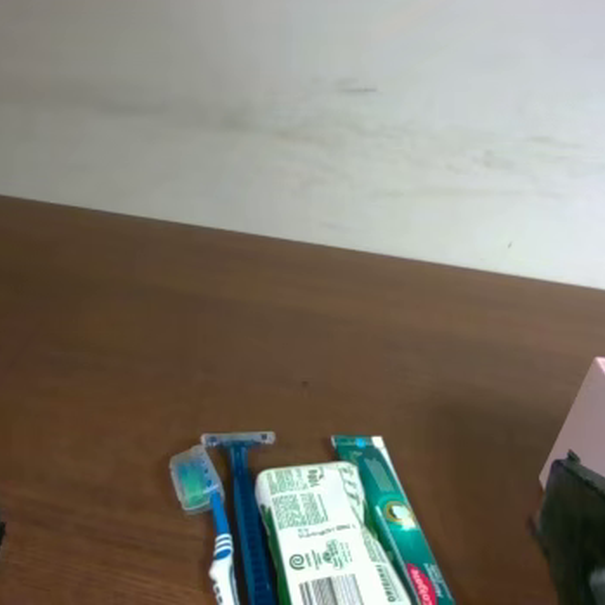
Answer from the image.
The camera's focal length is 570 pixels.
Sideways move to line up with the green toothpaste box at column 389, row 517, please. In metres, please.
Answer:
Right by 0.062 m.
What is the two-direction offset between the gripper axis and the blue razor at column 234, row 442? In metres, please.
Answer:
Left by 0.022 m, down by 0.162 m.
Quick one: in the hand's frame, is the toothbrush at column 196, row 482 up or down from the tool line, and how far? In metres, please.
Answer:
Down by 0.159 m.
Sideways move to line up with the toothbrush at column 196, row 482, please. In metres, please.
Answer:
Left by 0.041 m.
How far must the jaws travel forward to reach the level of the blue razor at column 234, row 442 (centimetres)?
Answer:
20.1 cm.
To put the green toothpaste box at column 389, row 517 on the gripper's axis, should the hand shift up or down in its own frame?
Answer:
Down.
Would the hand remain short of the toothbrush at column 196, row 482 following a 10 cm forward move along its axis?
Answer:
Yes.
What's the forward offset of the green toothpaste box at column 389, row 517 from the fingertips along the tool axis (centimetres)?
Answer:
14.3 cm.
